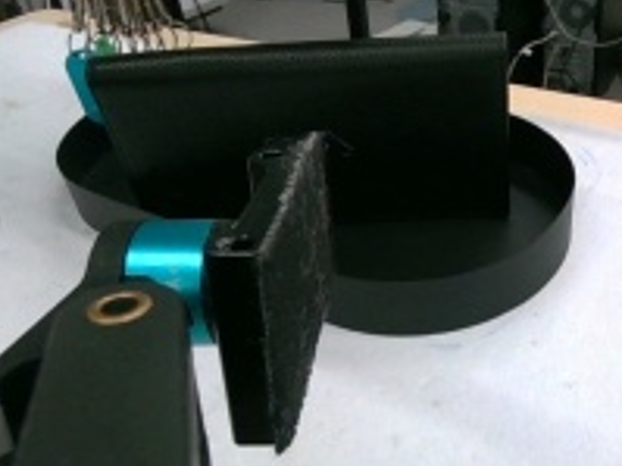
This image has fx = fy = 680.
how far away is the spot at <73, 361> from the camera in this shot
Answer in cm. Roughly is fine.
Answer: Roughly 7 centimetres from the viewpoint.
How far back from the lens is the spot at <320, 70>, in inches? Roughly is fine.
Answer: Somewhere near 12 inches.
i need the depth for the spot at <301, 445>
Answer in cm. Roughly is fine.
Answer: About 25 centimetres.
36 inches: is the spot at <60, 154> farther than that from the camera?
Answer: Nope
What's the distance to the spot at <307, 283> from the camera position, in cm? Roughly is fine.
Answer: 10 centimetres or so.
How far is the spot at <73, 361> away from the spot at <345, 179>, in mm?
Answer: approx 267 millimetres
